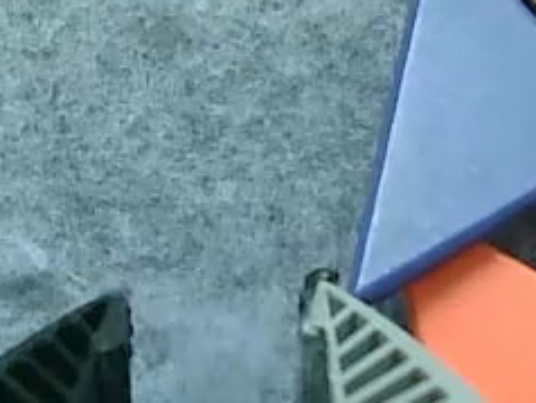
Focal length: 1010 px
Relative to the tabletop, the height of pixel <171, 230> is 0.0 centimetres.
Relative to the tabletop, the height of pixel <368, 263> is 1.8 centimetres.
